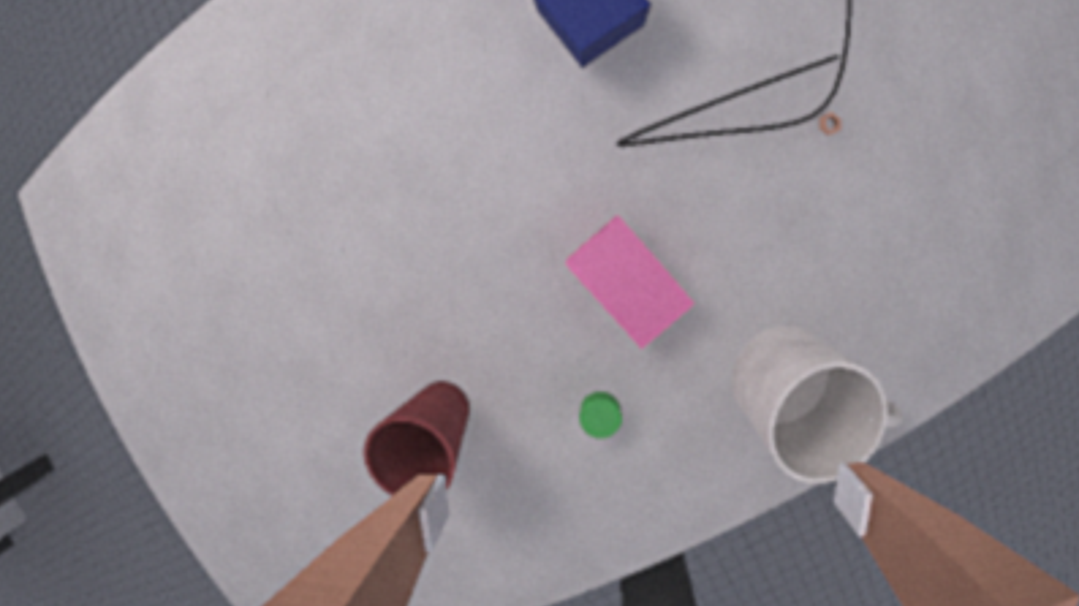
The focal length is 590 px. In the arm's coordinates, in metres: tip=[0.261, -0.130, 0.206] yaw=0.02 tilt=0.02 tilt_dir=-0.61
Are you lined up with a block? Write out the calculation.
Block: at (629, 281)
Spot straight below the gripper: (609, 292)
Error right in the picture ≈ 0.014 m
Error up in the picture ≈ 0.008 m
Picture right, in the arm's axes = (cos(yaw), sin(yaw)) = (cos(0.02), sin(0.02)) = (1.000, 0.020)
Picture up, in the arm's axes = (-sin(yaw), cos(yaw)) = (-0.020, 1.000)
Move = error right × picture right + error up × picture up = 0.014 × (1.000, 0.020) + 0.008 × (-0.020, 1.000) = (0.014, 0.008) m
Target = tip + move = (0.261, -0.130) + (0.014, 0.008) = (0.275, -0.122) m
Distance to move = √(0.014² + 0.008²) = 0.016 m
Lined up (within 0.02 m)? 0.016 < 0.02, so yes
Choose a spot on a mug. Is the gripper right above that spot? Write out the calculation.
Mug: at (816, 408)
Spot straight below the gripper: (609, 292)
Error right in the picture ≈ 0.175 m
Error up in the picture ≈ -0.109 m
Picture right, in the arm's axes = (cos(yaw), sin(yaw)) = (cos(0.02), sin(0.02)) = (1.000, 0.020)
Picture up, in the arm's axes = (-sin(yaw), cos(yaw)) = (-0.020, 1.000)
Move = error right × picture right + error up × picture up = 0.175 × (1.000, 0.020) + (-0.109) × (-0.020, 1.000) = (0.177, -0.105) m
Target = tip + move = (0.261, -0.130) + (0.177, -0.105) = (0.438, -0.235) m
Distance to move = √(0.177² + (-0.105)²) = 0.206 m
Lined up (within 0.02 m)? 0.206 ≥ 0.02, so no
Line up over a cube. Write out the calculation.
Cube: at (591, 4)
Spot straight below the gripper: (609, 292)
Error right in the picture ≈ -0.009 m
Error up in the picture ≈ 0.202 m
Picture right, in the arm's axes = (cos(yaw), sin(yaw)) = (cos(0.02), sin(0.02)) = (1.000, 0.020)
Picture up, in the arm's axes = (-sin(yaw), cos(yaw)) = (-0.020, 1.000)
Move = error right × picture right + error up × picture up = -0.009 × (1.000, 0.020) + 0.202 × (-0.020, 1.000) = (-0.013, 0.202) m
Target = tip + move = (0.261, -0.130) + (-0.013, 0.202) = (0.248, 0.072) m
Distance to move = √((-0.013)² + 0.202²) = 0.202 m
Lined up before moving (within 0.02 m)? 0.202 ≥ 0.02, so no
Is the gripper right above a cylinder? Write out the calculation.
Cylinder: at (599, 414)
Spot straight below the gripper: (609, 292)
Error right in the picture ≈ -0.009 m
Error up in the picture ≈ -0.099 m
Picture right, in the arm's axes = (cos(yaw), sin(yaw)) = (cos(0.02), sin(0.02)) = (1.000, 0.020)
Picture up, in the arm's axes = (-sin(yaw), cos(yaw)) = (-0.020, 1.000)
Move = error right × picture right + error up × picture up = -0.009 × (1.000, 0.020) + (-0.099) × (-0.020, 1.000) = (-0.007, -0.099) m
Target = tip + move = (0.261, -0.130) + (-0.007, -0.099) = (0.254, -0.229) m
Distance to move = √((-0.007)² + (-0.099)²) = 0.099 m
Lined up (within 0.02 m)? 0.099 ≥ 0.02, so no
